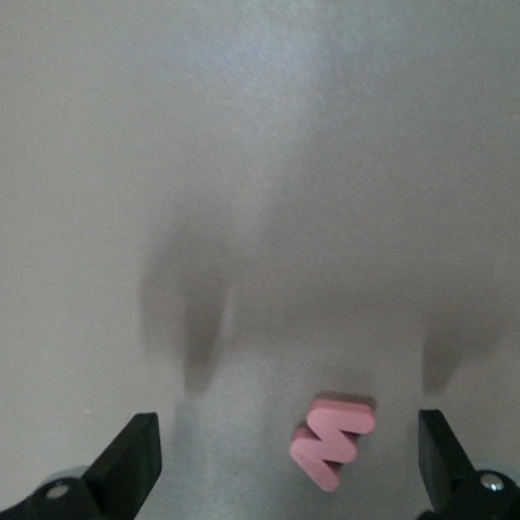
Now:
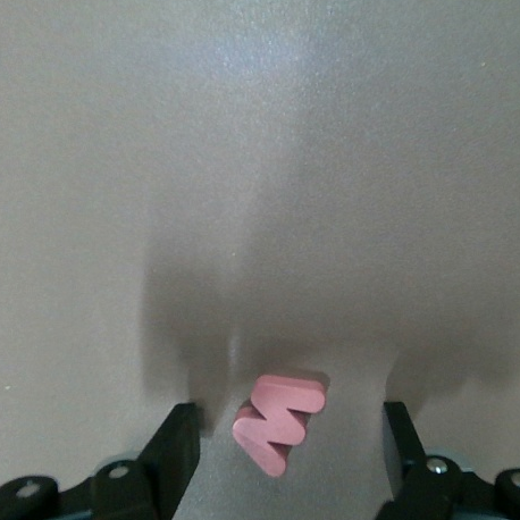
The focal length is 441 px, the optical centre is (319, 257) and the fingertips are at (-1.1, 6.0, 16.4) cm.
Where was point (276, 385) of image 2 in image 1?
[330, 410]
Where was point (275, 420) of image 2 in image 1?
[329, 440]
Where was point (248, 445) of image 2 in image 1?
[304, 463]
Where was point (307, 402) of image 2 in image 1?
[357, 424]
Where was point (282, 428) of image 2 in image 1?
[335, 448]
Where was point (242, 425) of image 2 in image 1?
[299, 445]
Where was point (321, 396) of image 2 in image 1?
[371, 419]
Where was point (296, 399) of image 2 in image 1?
[348, 421]
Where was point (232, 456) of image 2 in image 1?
[288, 473]
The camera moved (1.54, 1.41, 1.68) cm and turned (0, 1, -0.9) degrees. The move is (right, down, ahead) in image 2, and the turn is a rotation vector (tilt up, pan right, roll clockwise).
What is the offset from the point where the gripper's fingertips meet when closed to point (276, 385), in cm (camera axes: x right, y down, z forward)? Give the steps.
In image 1: (330, 410)
Lens distortion: small
Corrected for the turn = (330, 410) rotated by (0, -1, 0.9) degrees = (320, 410)
Shift in x = 320 - 276 = 44 px
Pixels from centre = 320 - 319 = 1 px
Depth = (focal length * move right - pixels from centre * move ahead) / shift = (441 * 1.54 - 1 * 1.68) / 44 = (679.14 - 1.68) / 44 = 677.46 / 44 = 15.4 cm
Right of the camera = (x - centre x) * depth / focal length = (276 - 319) * 15.4 / 441 = -1.5 cm
Down from the camera = (y - centre y) * depth / focal length = (385 - 257) * 15.4 / 441 = 4.5 cm
From the fingertips = (right, down, depth) - fingertips = (-1.5, 4.5, 15.4) - (-1.1, 6.0, 16.4) = (-0.4, -1.5, -1.0) cm
Between the fingers? maybe
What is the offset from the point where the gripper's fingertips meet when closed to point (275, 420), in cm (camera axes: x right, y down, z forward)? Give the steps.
In image 1: (329, 440)
Lens distortion: small
Corrected for the turn = (329, 440) rotated by (0, -1, 0.9) degrees = (318, 440)
Shift in x = 318 - 275 = 43 px
Pixels from centre = 318 - 319 = -1 px
Depth = (focal length * move right - pixels from centre * move ahead) / shift = (441 * 1.54 - (-1) * 1.68) / 43 = (679.14 - (-1.68)) / 43 = 680.82 / 43 = 15.8 cm
Right of the camera = (x - centre x) * depth / focal length = (275 - 319) * 15.8 / 441 = -1.6 cm
Down from the camera = (y - centre y) * depth / focal length = (420 - 257) * 15.8 / 441 = 5.8 cm
From the fingertips = (right, down, depth) - fingertips = (-1.6, 5.8, 15.8) - (-1.1, 6.0, 16.4) = (-0.5, -0.2, -0.6) cm
Between the fingers? yes
